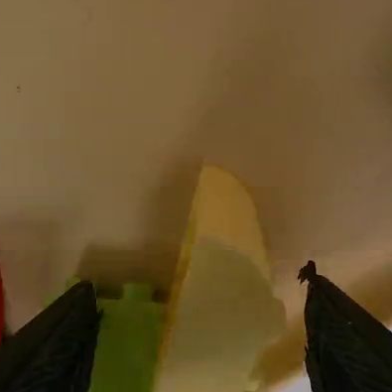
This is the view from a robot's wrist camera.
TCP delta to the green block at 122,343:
2.1 centimeters to the left, 1.5 centimeters down, 0.1 centimeters back
